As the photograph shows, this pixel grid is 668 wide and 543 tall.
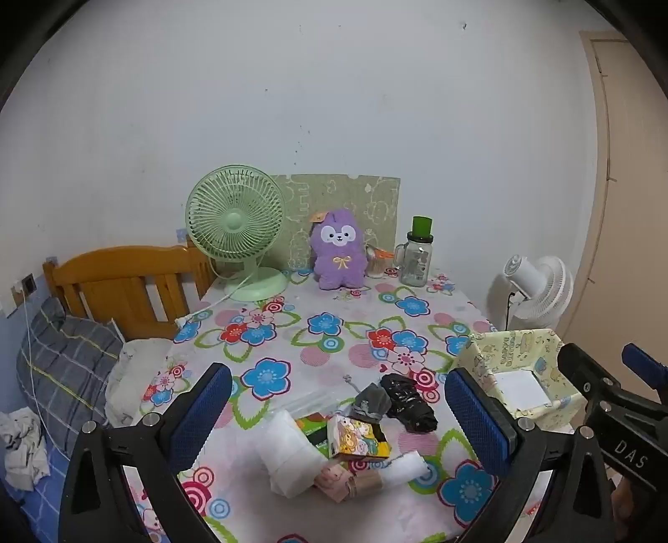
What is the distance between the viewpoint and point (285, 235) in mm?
740

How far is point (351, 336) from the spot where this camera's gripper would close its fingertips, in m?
0.38

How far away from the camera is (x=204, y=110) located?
20.53 inches

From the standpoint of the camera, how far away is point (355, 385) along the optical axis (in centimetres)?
38.9

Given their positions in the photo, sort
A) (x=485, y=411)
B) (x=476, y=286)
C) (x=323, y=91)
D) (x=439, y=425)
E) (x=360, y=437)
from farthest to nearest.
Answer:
1. (x=476, y=286)
2. (x=323, y=91)
3. (x=439, y=425)
4. (x=360, y=437)
5. (x=485, y=411)

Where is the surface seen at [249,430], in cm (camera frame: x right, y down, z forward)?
(-12.1, 19.1, 30.5)

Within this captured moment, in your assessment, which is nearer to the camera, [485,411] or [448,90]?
[485,411]

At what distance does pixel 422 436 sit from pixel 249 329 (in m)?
0.39

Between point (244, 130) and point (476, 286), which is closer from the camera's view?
point (244, 130)

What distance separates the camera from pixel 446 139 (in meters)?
0.63

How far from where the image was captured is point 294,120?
58.1 cm

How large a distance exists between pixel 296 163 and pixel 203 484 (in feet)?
2.40

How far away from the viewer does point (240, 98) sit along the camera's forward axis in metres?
0.52

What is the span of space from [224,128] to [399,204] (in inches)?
22.13

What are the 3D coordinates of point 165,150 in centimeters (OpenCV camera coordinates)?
(-51.2, -42.3, 55.2)

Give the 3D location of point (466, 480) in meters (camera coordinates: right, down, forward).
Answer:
(0.163, 0.238, 0.228)

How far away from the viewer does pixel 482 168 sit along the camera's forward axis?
680 millimetres

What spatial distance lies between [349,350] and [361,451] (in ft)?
0.75

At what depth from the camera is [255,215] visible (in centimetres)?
48.8

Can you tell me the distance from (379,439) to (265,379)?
209mm

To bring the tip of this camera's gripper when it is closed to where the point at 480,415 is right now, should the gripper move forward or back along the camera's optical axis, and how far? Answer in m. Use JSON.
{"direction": "back", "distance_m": 0.057}

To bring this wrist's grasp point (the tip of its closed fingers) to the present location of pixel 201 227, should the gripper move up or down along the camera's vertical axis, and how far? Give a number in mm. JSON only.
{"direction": "up", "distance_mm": 171}

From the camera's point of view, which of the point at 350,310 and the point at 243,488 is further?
the point at 350,310

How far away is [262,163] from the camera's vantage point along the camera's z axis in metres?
0.63

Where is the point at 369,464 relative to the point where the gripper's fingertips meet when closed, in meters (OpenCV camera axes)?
(0.041, 0.180, 0.136)

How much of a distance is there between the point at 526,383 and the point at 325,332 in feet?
1.34

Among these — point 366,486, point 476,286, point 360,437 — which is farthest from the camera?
point 476,286
